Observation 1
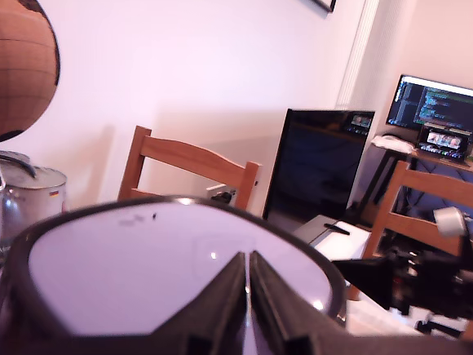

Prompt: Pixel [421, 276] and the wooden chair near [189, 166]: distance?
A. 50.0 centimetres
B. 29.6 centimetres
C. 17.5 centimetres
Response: A

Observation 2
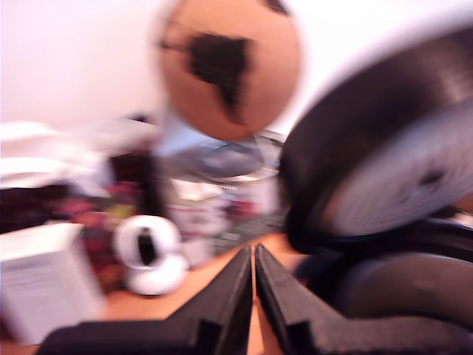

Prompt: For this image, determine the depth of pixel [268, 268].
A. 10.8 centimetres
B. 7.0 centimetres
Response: A

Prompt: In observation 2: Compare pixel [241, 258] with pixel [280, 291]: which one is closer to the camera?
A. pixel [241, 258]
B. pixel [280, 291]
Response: B

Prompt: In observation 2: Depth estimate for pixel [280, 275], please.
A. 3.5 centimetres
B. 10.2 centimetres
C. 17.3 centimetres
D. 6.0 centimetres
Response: B

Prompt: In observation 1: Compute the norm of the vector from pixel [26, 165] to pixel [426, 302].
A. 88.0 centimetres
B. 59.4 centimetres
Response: B

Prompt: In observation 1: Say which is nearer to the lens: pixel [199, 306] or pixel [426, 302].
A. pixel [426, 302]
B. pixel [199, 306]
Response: B

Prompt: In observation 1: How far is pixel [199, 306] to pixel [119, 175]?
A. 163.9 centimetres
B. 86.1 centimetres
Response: B

